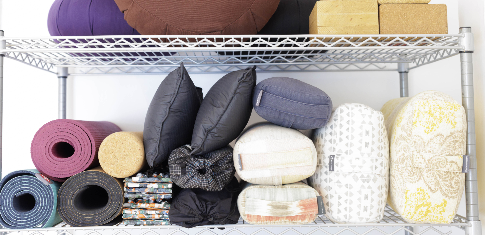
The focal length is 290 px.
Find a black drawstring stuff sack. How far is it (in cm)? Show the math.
Location: (206, 206)
Edge pixels: (168, 214), (236, 201)
Span in pixels = √((236 − 168)² + (214 − 201)²) = 69 px
Physical span ≈ 13.8 cm
Depth = focal length × physical span / span in pixels = 290 × 13.8 / 69 = 58.0 cm
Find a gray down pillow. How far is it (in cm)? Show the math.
Location: (171, 116)
Edge pixels: (152, 169), (187, 71)
Span in pixels = √((187 − 152)² + (169 − 71)²) = 104 px
Physical span ≈ 20.9 cm
Depth = focal length × physical span / span in pixels = 290 × 20.9 / 104 = 58.3 cm
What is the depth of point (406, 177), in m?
0.562
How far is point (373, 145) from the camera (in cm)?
57.1
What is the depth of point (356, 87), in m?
0.828
